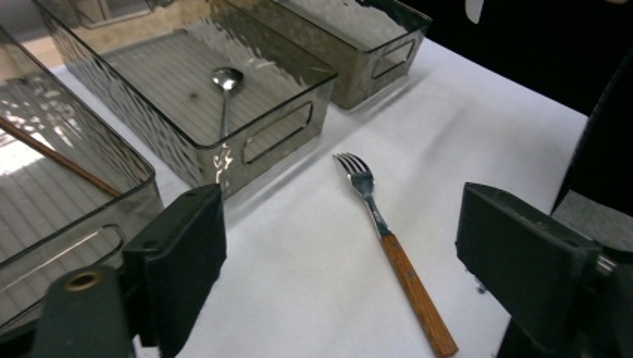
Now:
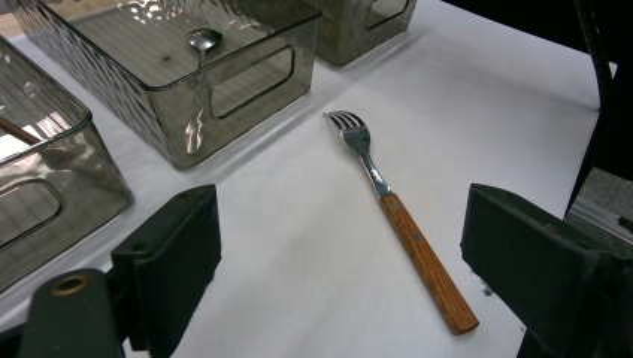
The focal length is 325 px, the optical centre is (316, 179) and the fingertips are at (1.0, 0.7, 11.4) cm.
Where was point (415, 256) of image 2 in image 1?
[409, 291]
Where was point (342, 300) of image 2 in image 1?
[348, 326]
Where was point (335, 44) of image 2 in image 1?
[346, 91]
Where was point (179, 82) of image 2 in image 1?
[223, 142]
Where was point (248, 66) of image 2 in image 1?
[275, 121]
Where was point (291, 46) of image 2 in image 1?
[311, 102]
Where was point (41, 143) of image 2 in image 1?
[119, 196]
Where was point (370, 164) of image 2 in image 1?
[373, 206]
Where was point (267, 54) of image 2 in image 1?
[291, 110]
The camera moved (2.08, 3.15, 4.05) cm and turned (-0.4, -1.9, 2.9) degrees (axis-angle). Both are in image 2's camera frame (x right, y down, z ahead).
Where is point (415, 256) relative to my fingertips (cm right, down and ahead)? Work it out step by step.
In image 1: (409, 291)
Lens distortion: small
Without the rotation = (409, 291) rotated by (0.4, 1.9, -2.9) degrees = (426, 284)
Parallax in y = 284 - 256 = 28 px
Pixels from centre = 284 - 179 = 105 px
Depth = (focal length * move down - pixels from centre * move ahead) / parallax = (325 * 3.15 - 105 * 4.05) / 28 = (1023.75 - 425.25) / 28 = 598.5 / 28 = 21.4 cm
Right of the camera = (x - centre x) * depth / focal length = (415 - 316) * 21.4 / 325 = 6.5 cm
Down from the camera = (y - centre y) * depth / focal length = (256 - 179) * 21.4 / 325 = 5.1 cm
From the fingertips = (right, down, depth) - fingertips = (6.5, 5.1, 21.4) - (1.0, 0.7, 11.4) = (5.5, 4.4, 10.0) cm
Between the fingers? no
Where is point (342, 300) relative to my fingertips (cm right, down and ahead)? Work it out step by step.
In image 1: (348, 326)
Lens distortion: small
Without the rotation = (348, 326) rotated by (0.4, 1.9, -2.9) degrees = (366, 322)
Parallax in x = 366 - 342 = 24 px
Pixels from centre = 366 - 316 = 50 px
Depth = (focal length * move right - pixels from centre * move ahead) / parallax = (325 * 2.08 - 50 * 4.05) / 24 = (676 - 202.5) / 24 = 473.5 / 24 = 19.7 cm
Right of the camera = (x - centre x) * depth / focal length = (342 - 316) * 19.7 / 325 = 1.6 cm
Down from the camera = (y - centre y) * depth / focal length = (300 - 179) * 19.7 / 325 = 7.3 cm
From the fingertips = (right, down, depth) - fingertips = (1.6, 7.3, 19.7) - (1.0, 0.7, 11.4) = (0.6, 6.6, 8.3) cm
Between the fingers? no
